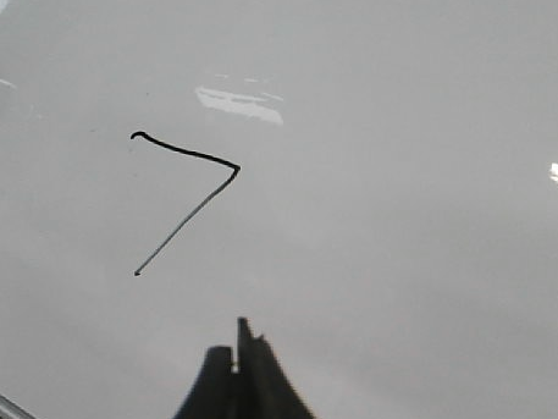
distance from camera to the point at x=152, y=379: 17.3 inches.
point-to-point distance the point at x=152, y=379–the point at x=545, y=257: 10.9 inches.
camera-to-point at x=238, y=393 distance: 3.6 inches.
depth reading for the point at x=545, y=257: 12.9 inches.
